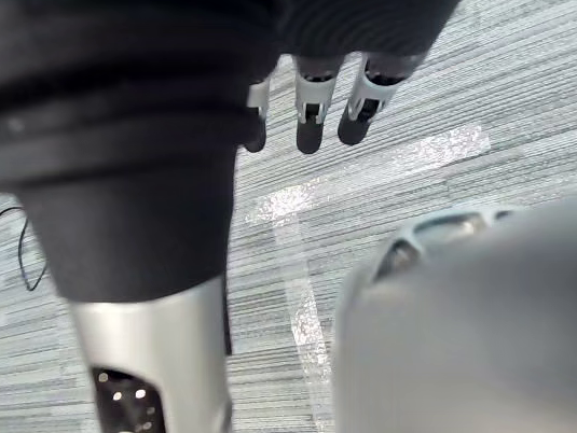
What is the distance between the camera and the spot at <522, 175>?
The camera is 19.8 inches from the spot at <522, 175>.
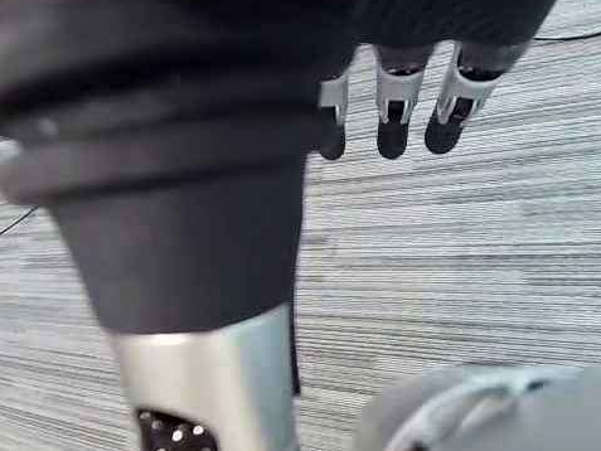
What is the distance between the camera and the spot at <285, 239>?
The camera is 2.5 inches from the spot at <285, 239>.
